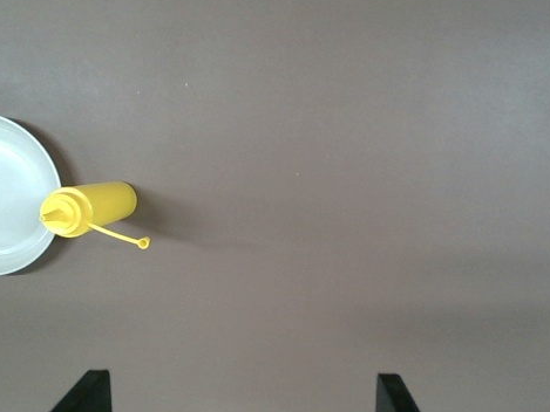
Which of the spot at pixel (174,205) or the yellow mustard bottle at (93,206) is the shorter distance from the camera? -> Looks like the yellow mustard bottle at (93,206).
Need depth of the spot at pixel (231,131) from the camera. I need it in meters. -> Maybe 0.548 meters.
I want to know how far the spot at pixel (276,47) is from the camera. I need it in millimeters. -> Approximately 536 millimeters.
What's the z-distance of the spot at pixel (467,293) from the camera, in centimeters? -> I'd estimate 56.7 centimeters.
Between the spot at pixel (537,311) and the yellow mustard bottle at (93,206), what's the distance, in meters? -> Estimated: 0.542 meters.
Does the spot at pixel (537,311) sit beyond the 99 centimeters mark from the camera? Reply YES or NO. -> NO
